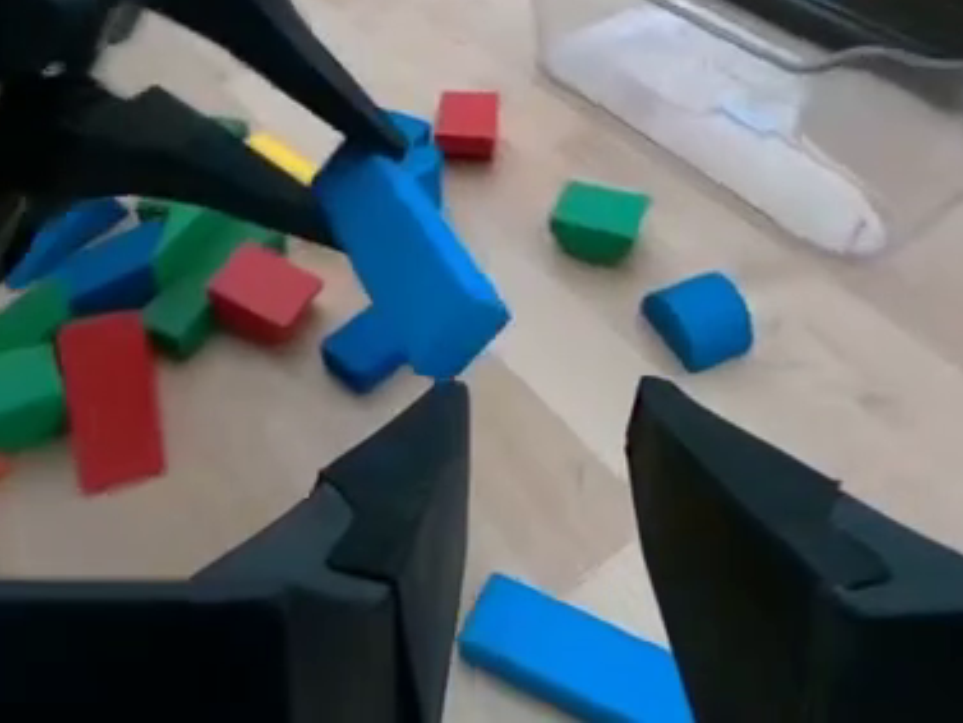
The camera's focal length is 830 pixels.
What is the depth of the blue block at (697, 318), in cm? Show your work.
True size ≈ 3.4 cm
Edge pixels: (684, 282), (715, 364)
Size in pixels = √((715 - 684)² + (364 - 282)²) = 88 px
Depth = focal length × true size / size in pixels = 830 × 3.4 / 88 = 32.1 cm
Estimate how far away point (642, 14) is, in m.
0.384
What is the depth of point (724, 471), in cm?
7.8
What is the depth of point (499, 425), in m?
0.313
